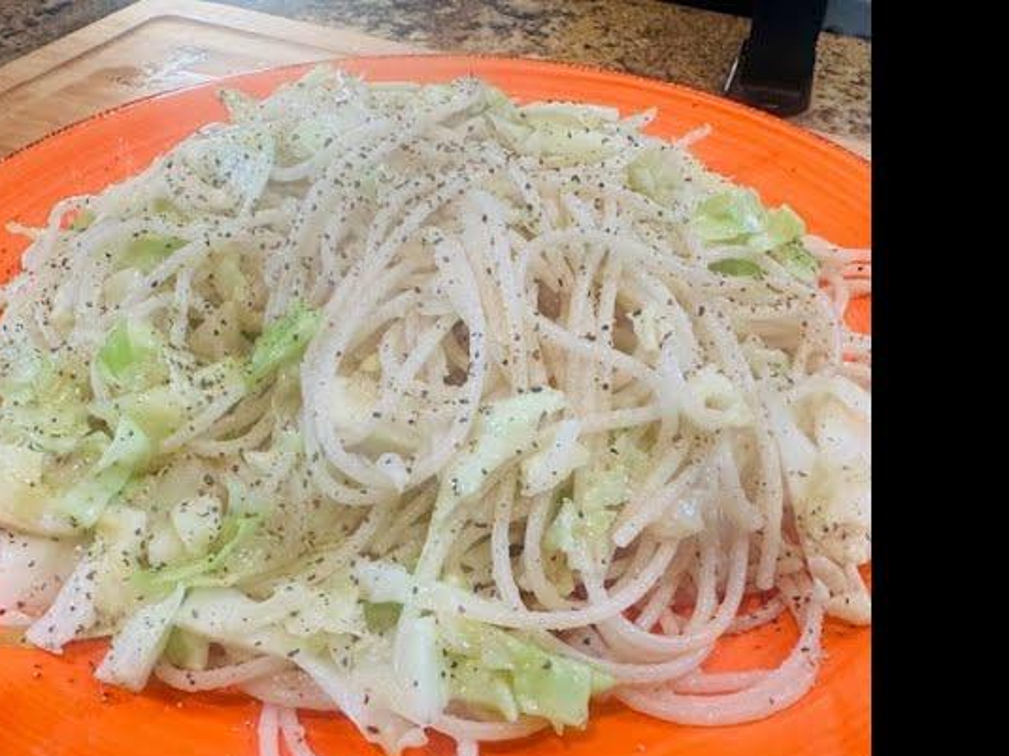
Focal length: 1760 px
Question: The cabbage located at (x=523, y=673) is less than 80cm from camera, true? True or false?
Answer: true

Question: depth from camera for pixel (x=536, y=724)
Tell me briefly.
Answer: 43.0cm.

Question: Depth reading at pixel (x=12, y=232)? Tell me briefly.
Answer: Close to 60.1cm.

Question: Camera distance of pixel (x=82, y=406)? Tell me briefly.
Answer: 50.6cm.

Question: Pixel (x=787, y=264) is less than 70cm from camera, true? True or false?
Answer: true

